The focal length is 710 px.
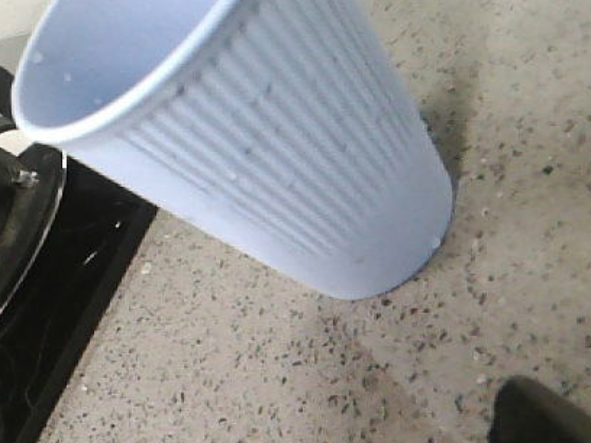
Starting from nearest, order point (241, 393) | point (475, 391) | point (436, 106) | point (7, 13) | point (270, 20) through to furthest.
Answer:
point (270, 20) → point (475, 391) → point (241, 393) → point (436, 106) → point (7, 13)

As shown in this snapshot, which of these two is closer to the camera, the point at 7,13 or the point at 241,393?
the point at 241,393

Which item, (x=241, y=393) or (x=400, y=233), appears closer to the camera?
(x=400, y=233)

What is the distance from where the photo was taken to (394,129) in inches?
6.99

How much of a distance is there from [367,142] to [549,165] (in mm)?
70

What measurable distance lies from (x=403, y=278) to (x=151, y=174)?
9.4 cm

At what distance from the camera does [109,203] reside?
33.2 centimetres

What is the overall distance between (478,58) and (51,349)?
20.1cm

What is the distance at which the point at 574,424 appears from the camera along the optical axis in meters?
0.090

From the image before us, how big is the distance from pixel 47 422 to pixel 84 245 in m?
0.084

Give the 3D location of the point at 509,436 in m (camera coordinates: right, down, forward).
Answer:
(0.030, 0.030, 0.103)

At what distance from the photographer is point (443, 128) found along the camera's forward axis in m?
0.245

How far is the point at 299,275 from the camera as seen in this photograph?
0.203 metres

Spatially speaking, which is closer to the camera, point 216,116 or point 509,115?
point 216,116

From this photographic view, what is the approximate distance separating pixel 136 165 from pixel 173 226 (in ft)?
0.517

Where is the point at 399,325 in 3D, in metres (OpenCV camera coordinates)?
(0.030, 0.030, 0.209)

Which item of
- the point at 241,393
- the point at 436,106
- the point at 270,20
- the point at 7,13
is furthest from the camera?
the point at 7,13

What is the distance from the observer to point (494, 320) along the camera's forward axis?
0.631 feet

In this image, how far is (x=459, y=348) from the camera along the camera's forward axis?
0.194 metres

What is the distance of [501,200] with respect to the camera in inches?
8.40

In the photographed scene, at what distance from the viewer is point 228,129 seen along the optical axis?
147mm

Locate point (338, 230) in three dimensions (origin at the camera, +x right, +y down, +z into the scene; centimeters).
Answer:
(1.1, 0.2, 18.3)

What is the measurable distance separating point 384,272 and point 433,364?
0.029 metres
